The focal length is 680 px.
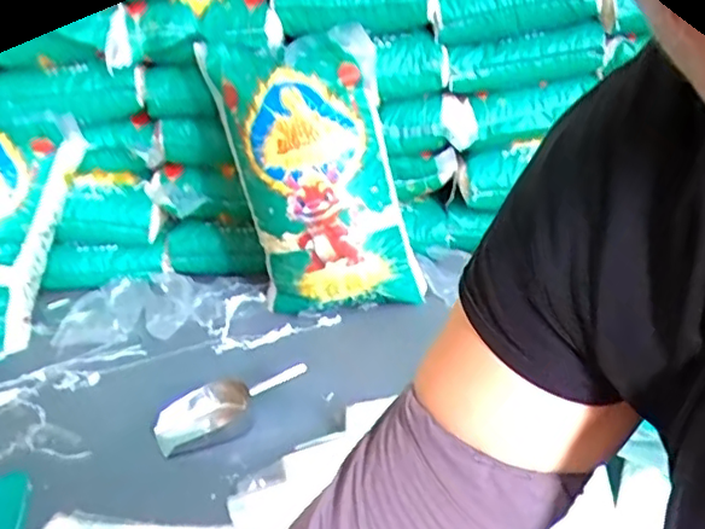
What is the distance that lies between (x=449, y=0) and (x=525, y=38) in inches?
7.57

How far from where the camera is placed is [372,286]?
144.9 cm

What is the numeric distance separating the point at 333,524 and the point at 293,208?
1135 mm

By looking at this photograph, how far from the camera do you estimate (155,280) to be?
1.616m

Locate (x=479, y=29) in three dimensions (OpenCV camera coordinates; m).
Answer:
(0.287, -0.529, 1.534)

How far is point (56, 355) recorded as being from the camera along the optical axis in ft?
4.634

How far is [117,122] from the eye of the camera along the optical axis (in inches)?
67.30

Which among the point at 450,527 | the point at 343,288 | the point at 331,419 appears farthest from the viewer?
the point at 343,288

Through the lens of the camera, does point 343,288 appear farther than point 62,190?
No

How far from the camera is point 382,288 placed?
1.456m

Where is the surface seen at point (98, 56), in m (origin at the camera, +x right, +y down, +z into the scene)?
(-0.597, -0.489, 1.600)

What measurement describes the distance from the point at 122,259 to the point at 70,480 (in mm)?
750

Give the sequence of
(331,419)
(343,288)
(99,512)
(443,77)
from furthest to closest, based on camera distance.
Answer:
(443,77)
(343,288)
(331,419)
(99,512)

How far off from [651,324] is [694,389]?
0.025 metres

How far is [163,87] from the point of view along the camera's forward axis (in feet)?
5.210

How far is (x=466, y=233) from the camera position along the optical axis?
1636mm

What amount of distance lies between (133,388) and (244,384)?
9.56 inches

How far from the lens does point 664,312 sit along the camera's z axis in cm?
22.2

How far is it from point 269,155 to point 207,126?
11.04 inches

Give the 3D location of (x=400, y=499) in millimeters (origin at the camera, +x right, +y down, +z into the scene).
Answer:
(22, 108, 313)

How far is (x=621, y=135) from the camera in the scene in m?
0.239

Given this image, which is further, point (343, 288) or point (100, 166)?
point (100, 166)

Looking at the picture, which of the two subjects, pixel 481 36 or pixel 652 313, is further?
pixel 481 36
